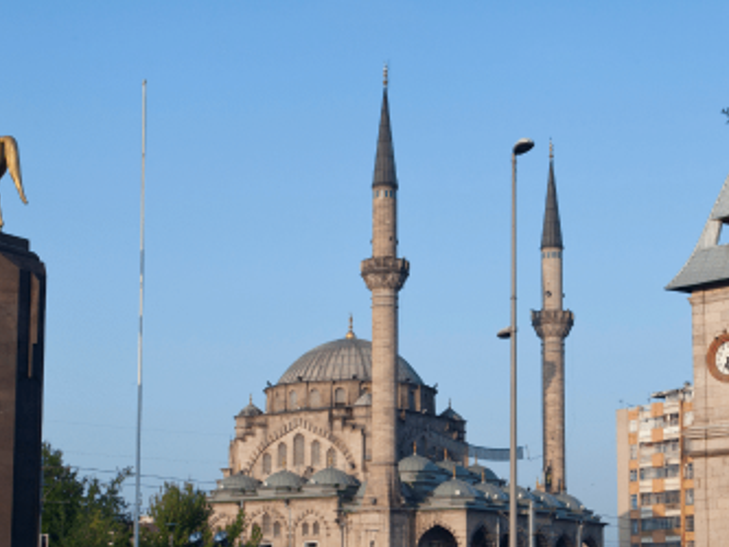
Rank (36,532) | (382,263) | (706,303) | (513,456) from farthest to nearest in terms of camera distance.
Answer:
1. (382,263)
2. (706,303)
3. (36,532)
4. (513,456)

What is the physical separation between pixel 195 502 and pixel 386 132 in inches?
924

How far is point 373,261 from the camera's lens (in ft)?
250

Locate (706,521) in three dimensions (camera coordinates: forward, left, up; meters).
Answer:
(38.48, -9.14, -6.65)

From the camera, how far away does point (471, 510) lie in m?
79.4

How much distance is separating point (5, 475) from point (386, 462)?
150 ft

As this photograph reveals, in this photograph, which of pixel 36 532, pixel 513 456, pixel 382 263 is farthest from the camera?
pixel 382 263

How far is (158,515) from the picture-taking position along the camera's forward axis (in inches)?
2569

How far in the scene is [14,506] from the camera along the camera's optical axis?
32812 mm

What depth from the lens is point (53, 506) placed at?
58.0 meters

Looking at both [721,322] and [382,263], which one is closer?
[721,322]

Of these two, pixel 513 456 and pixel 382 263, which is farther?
pixel 382 263

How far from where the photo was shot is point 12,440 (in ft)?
108

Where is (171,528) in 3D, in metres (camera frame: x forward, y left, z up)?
(62.93, 8.44, -11.17)

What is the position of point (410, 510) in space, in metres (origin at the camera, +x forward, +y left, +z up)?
(79.08, -2.53, -13.07)

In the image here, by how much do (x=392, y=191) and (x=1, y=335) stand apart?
150 ft

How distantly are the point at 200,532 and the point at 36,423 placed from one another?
3244 centimetres

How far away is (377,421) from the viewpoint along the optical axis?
75.5 meters

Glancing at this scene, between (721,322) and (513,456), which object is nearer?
(513,456)

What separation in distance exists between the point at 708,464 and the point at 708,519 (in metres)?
1.46

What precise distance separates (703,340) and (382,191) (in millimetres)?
39340

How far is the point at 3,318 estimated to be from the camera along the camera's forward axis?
33541 mm

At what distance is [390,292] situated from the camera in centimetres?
7581
